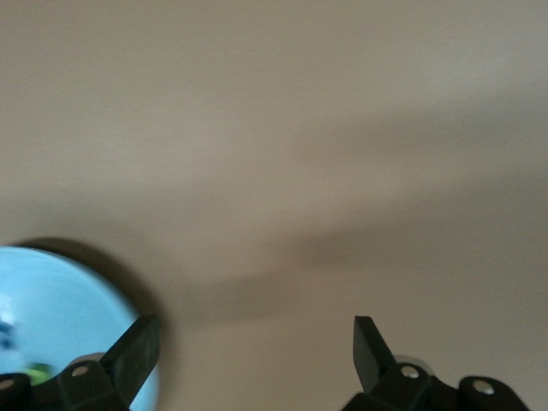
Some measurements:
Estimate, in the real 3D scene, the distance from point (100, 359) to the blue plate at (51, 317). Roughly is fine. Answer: About 8 in.
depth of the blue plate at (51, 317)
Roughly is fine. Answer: About 11 in.
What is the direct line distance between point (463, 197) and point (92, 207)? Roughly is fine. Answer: About 11 in.
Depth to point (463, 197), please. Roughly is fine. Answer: About 9 in.
